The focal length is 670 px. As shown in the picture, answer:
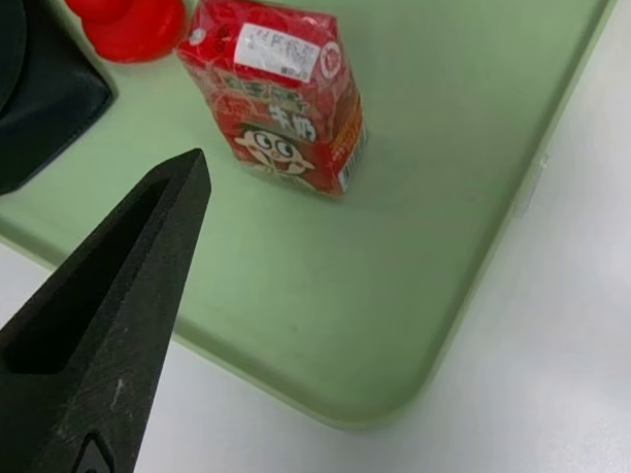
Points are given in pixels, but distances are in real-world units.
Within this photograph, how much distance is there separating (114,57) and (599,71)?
21.6 cm

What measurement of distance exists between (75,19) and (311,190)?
5.76 inches

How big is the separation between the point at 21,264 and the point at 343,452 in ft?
0.553

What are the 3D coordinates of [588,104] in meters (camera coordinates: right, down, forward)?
(0.119, -0.057, 0.277)

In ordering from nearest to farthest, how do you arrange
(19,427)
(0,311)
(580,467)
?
(19,427) < (580,467) < (0,311)

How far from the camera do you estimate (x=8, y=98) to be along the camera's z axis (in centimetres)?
29.7

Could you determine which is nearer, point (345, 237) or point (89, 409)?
point (89, 409)

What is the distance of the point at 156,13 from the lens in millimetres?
300

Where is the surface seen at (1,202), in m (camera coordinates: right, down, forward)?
(-0.142, -0.016, 0.326)

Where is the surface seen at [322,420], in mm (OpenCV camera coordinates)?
(4, 74, 276)

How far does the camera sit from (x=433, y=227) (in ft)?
0.923

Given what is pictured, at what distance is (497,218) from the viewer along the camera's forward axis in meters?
0.276

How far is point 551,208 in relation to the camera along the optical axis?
0.899 ft

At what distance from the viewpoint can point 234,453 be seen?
0.946 feet

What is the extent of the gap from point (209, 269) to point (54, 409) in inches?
8.98

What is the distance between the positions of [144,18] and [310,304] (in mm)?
145

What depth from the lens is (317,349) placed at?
28.5 centimetres

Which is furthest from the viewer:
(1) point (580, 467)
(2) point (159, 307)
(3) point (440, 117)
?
(3) point (440, 117)

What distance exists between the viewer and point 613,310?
262 millimetres

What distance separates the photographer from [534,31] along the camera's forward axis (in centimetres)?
28.4

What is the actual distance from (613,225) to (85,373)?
0.243 metres

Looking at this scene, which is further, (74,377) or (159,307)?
(159,307)

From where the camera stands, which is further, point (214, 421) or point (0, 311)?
point (0, 311)
